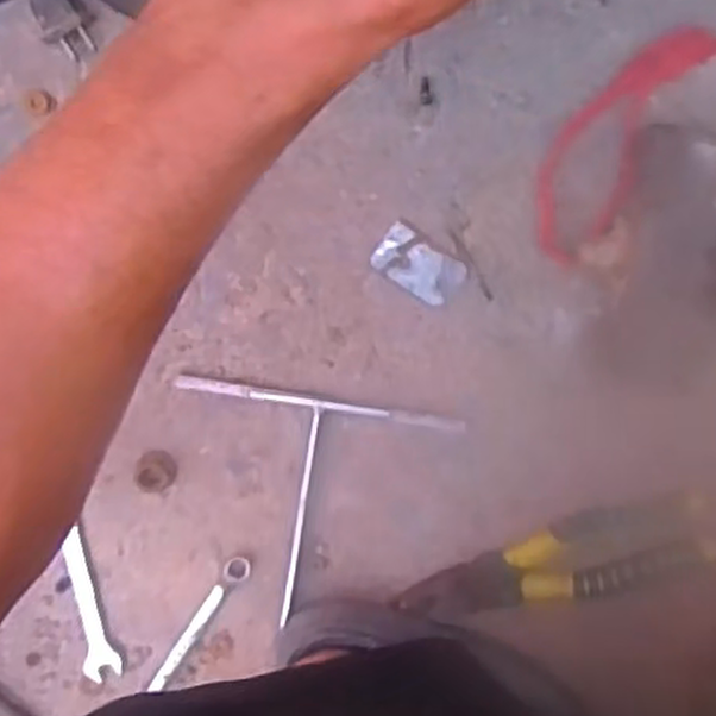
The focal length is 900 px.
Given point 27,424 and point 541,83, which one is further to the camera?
point 541,83

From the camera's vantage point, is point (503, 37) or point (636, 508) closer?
point (503, 37)

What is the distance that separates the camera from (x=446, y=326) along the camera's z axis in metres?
0.551

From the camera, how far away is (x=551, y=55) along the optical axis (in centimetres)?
50.2

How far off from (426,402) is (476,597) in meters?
0.128

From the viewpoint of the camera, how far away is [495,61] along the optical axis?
19.89 inches

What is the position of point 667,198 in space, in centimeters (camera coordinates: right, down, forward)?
(16.5, -8.5, 46.3)

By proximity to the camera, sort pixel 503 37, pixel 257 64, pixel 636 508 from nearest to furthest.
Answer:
pixel 257 64
pixel 503 37
pixel 636 508

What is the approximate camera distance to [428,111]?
1.693ft

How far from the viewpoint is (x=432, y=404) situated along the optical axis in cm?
56.8

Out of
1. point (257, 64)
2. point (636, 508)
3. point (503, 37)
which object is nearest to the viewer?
point (257, 64)

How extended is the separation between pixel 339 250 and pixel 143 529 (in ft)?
0.749

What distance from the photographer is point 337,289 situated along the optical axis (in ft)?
1.810

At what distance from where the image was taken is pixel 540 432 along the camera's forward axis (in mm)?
563

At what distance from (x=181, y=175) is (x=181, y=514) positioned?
0.398 metres

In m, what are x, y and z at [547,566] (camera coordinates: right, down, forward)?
(0.120, 0.130, 0.574)

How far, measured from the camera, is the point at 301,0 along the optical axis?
239mm

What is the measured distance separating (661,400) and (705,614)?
0.146 meters

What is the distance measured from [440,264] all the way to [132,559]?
0.930 feet

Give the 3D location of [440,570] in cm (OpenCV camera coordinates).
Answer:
(5.4, 13.6, 59.6)

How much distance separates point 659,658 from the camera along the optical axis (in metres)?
0.581

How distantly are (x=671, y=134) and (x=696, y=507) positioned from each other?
236 mm

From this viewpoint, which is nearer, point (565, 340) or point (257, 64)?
point (257, 64)
